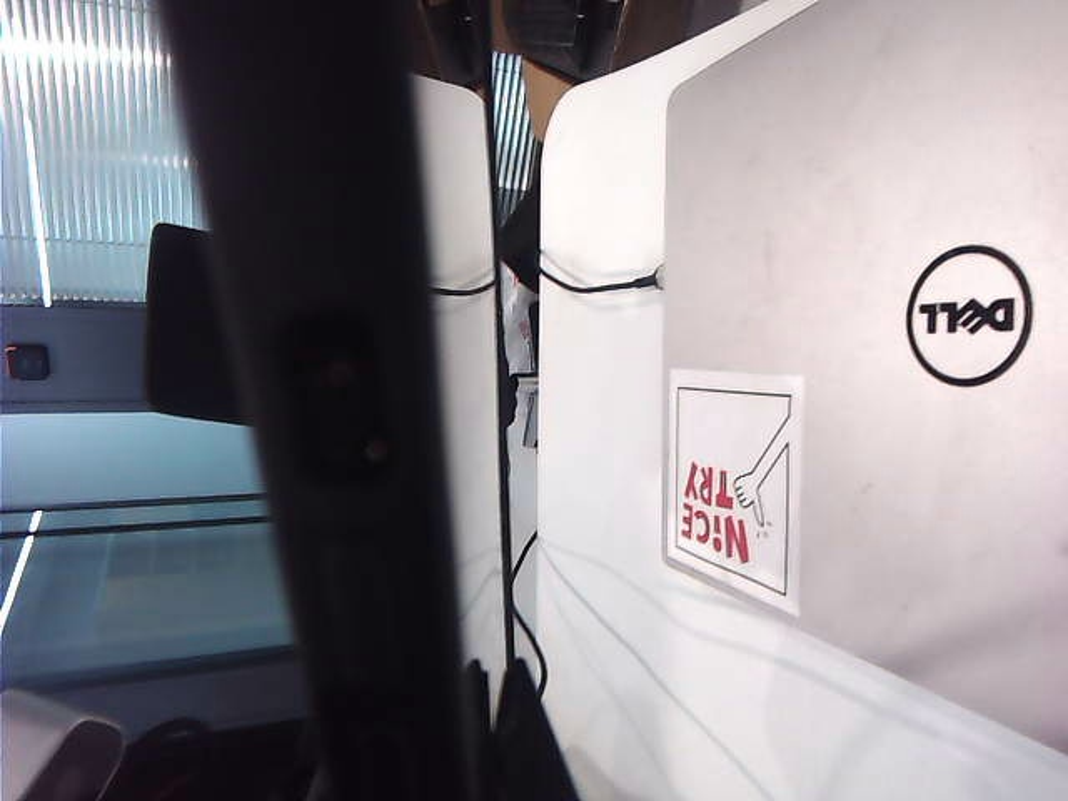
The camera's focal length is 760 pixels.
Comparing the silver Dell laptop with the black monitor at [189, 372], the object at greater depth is the black monitor.
